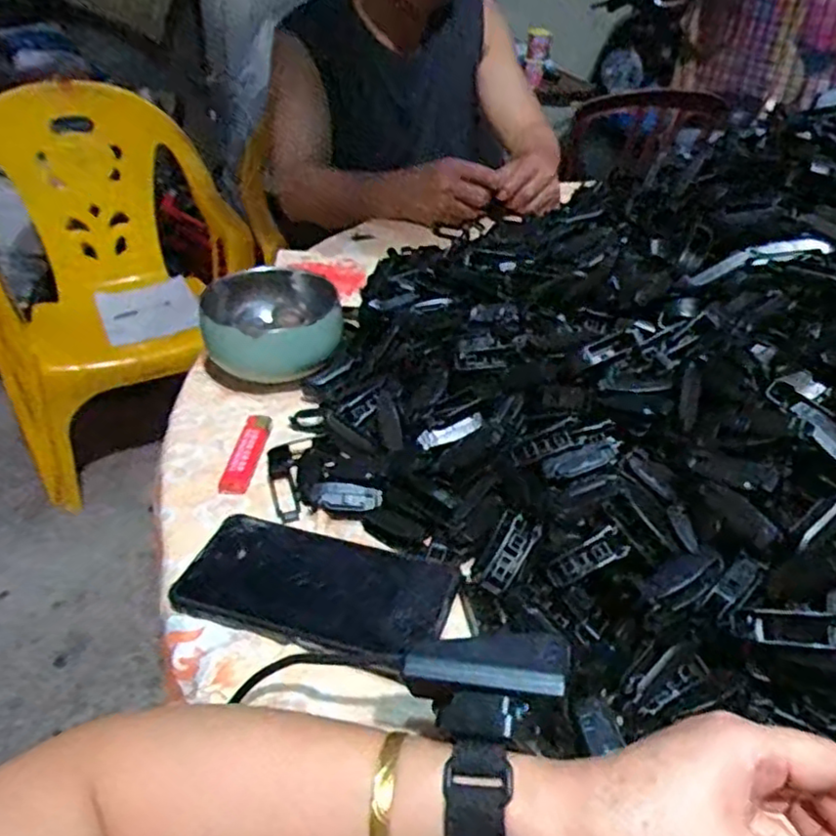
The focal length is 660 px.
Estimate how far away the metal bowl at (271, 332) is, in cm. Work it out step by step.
Edge pixels: (199, 325), (343, 325)
Physical size across the view ≈ 12.8 cm
Apparent size = 343 - 199 = 144 px
Depth = focal length * physical size / apparent size = 660 * 12.8 / 144 = 58.7 cm
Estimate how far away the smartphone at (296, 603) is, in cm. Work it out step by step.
Edge pixels: (197, 556), (445, 627)
Physical size across the view ≈ 15.6 cm
Apparent size = sqrt((445 - 197)^2 + (627 - 556)^2) = 258 px
Depth = focal length * physical size / apparent size = 660 * 15.6 / 258 = 39.9 cm
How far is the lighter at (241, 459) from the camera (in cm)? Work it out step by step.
Edge pixels: (264, 415), (229, 494)
Physical size across the view ≈ 6.5 cm
Apparent size = sqrt((264 - 229)^2 + (494 - 415)^2) = 86 px
Depth = focal length * physical size / apparent size = 660 * 6.5 / 86 = 49.9 cm
